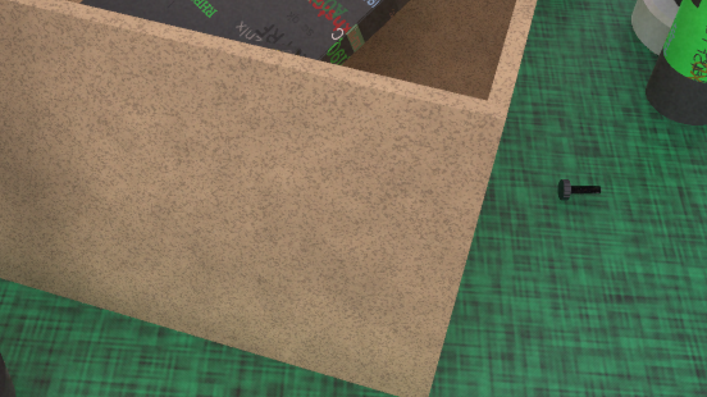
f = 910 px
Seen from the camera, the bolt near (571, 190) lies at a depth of 24.6 inches.
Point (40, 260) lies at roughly 20.6 inches from the camera.
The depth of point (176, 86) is 15.3 inches.
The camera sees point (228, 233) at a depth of 17.8 inches.
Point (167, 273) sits 19.5 inches from the camera.
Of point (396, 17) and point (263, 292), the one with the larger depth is point (396, 17).
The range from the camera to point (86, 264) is 20.1 inches.
